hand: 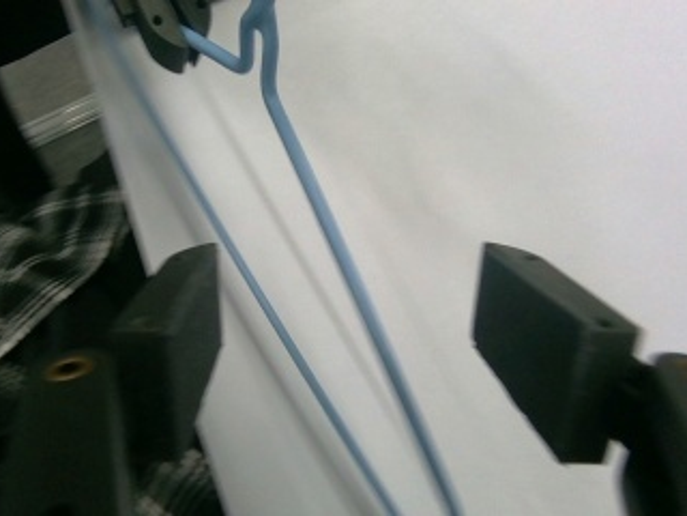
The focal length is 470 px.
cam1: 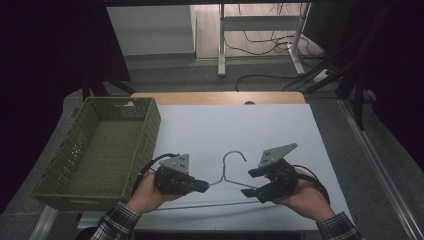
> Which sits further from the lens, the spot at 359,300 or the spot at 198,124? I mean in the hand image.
spot at 198,124
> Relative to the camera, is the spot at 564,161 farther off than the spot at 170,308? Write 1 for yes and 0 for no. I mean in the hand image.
1
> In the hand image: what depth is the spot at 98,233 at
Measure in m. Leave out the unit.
0.342
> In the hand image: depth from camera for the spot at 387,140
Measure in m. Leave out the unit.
0.291
